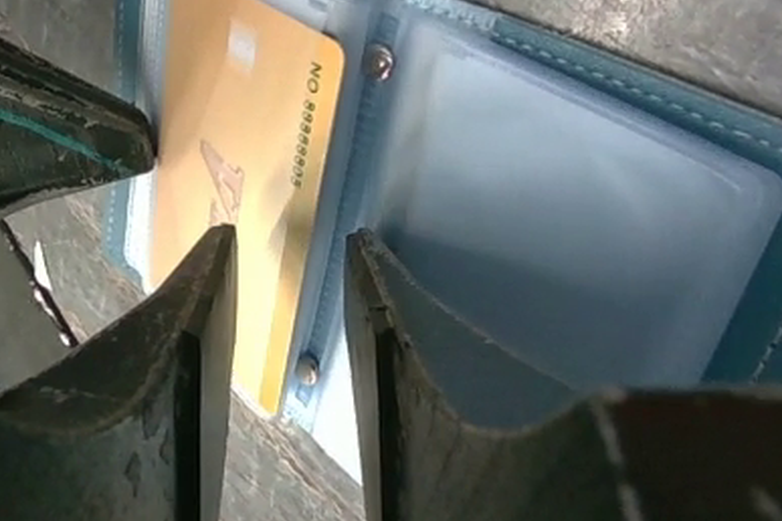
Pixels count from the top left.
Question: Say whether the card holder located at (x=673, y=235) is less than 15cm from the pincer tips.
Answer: Yep.

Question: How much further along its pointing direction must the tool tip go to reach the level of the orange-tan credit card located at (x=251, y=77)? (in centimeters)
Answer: 3.0cm in the pointing direction.

